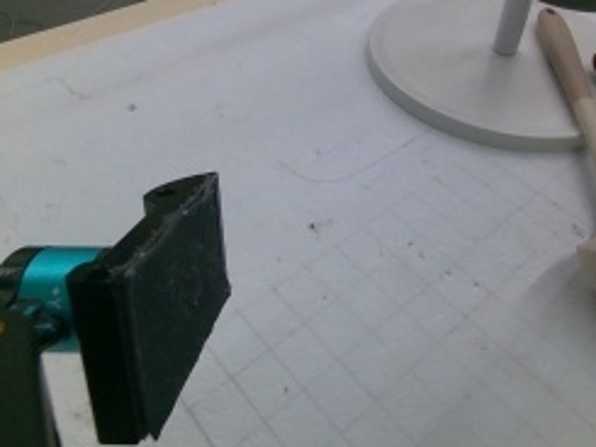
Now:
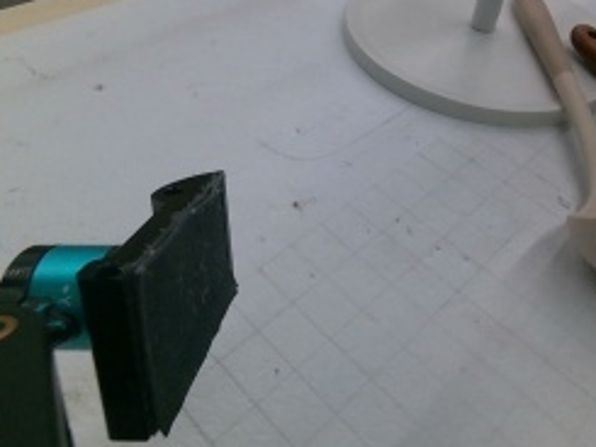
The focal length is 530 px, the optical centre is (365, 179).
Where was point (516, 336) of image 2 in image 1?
[522, 364]
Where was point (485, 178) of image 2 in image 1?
[499, 204]
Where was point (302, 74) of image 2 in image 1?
[325, 96]
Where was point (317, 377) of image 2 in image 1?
[324, 397]
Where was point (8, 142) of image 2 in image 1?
[47, 159]
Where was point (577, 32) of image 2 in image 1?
out of view
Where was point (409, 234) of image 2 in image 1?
[421, 258]
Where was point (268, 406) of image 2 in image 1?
[277, 424]
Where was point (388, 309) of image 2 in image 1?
[396, 333]
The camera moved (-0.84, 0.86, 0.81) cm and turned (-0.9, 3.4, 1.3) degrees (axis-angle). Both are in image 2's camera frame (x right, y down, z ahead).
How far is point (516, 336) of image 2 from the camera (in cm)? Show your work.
In image 1: (522, 364)
Lens distortion: small
With the camera's turn undone = (522, 364) rotated by (0.9, -3.4, -1.3) degrees = (492, 349)
Disparity in x = 492 - 516 = -24 px
Pixels from centre = 492 - 365 = 127 px
Depth = (focal length · move right - pixels from centre · move ahead) / disparity = (530 · (-0.84) - 127 · 0.81) / (-24) = (-445.2 - 102.87) / (-24) = -548.07 / (-24) = 22.8 cm
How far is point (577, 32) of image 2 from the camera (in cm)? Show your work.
In image 1: out of view, so can't triangulate
Depth ≈ 37.5 cm
